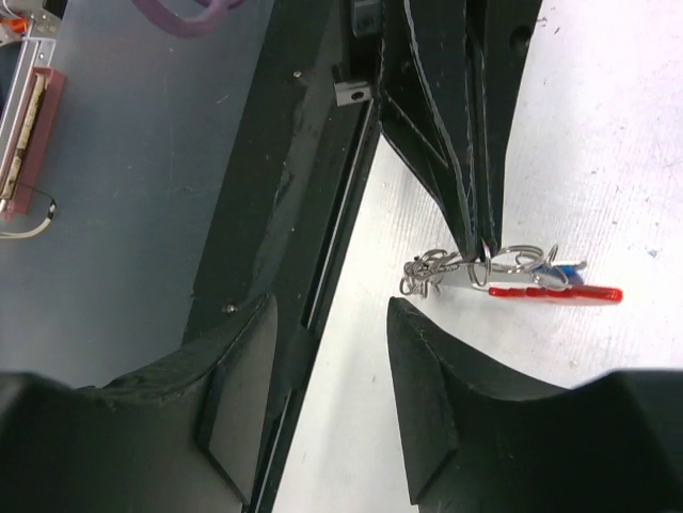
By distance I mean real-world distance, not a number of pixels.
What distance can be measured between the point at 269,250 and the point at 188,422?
351 mm

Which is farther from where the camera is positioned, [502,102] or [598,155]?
[598,155]

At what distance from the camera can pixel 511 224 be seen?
12.82 inches

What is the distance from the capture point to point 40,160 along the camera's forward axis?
0.57 meters

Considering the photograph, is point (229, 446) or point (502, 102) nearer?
point (229, 446)

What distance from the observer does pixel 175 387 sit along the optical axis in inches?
2.74

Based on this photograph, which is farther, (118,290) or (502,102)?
(118,290)

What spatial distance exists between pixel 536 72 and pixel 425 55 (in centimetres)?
24.9

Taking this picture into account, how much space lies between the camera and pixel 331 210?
39.2 cm

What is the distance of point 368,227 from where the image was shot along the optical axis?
14.73 inches

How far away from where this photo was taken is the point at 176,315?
1.469 ft

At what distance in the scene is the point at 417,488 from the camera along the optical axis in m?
0.10

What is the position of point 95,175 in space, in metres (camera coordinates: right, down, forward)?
(-0.309, -0.100, 0.528)

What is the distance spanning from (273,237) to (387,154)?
0.441 feet

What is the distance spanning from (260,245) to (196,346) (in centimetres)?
32.2

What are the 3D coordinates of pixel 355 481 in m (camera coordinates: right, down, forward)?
(0.014, 0.189, 0.350)

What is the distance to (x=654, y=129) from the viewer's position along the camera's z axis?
0.967ft

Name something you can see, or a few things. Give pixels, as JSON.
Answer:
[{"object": "red keyring", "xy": [555, 292]}]
